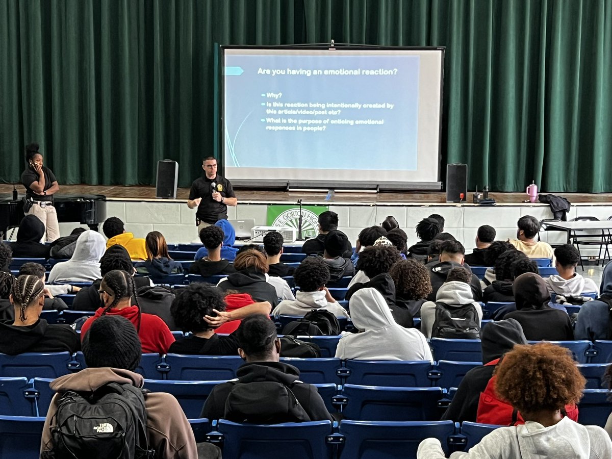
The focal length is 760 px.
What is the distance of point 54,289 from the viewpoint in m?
5.23

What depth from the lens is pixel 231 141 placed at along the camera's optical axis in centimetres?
1199

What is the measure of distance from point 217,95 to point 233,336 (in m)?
8.62

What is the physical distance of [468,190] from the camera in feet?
41.1

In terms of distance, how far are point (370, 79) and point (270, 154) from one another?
1.96 meters

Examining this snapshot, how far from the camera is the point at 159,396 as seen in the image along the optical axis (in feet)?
7.59

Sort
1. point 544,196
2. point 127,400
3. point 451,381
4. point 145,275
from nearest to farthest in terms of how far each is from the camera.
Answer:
point 127,400, point 451,381, point 145,275, point 544,196

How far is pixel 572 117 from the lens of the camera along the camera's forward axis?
1230 cm

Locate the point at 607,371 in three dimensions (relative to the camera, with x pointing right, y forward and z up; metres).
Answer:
(1.09, 2.73, -0.51)

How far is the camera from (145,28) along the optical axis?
41.4ft

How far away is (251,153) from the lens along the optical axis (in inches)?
472

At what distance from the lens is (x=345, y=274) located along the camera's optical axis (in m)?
6.17

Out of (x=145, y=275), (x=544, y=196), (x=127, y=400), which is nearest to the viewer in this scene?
(x=127, y=400)

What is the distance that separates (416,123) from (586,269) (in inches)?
135

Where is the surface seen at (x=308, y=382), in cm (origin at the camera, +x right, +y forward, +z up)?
(1, 375, -76)

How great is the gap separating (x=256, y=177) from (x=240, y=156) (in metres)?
0.41

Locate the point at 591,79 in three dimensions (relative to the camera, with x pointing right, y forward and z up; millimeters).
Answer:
(4671, 12344, 2446)

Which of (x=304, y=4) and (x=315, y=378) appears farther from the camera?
(x=304, y=4)

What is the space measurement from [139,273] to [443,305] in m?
2.56

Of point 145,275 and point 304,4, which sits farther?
point 304,4

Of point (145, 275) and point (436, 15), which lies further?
point (436, 15)

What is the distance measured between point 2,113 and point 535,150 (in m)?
8.92

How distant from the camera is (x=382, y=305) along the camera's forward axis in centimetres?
377
